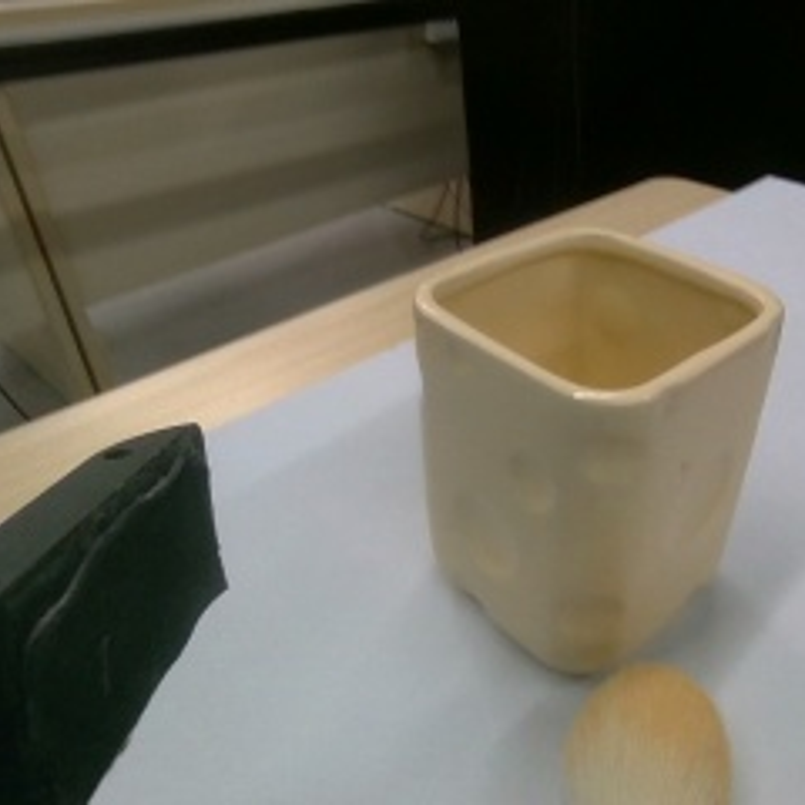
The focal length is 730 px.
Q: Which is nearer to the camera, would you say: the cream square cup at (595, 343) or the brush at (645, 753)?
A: Looks like the brush.
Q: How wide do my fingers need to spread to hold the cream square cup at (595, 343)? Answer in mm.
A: 97 mm wide.
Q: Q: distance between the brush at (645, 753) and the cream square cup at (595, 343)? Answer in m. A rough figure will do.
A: Roughly 0.13 m in a straight line.
